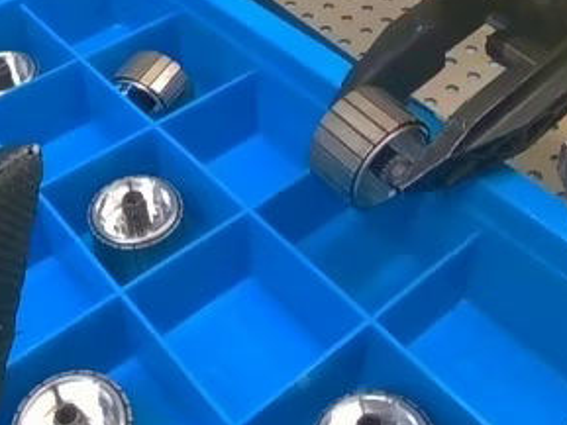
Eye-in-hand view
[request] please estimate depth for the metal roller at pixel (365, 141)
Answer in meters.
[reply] Approximately 0.238 meters.
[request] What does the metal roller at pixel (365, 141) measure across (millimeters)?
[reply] Something like 30 millimeters.
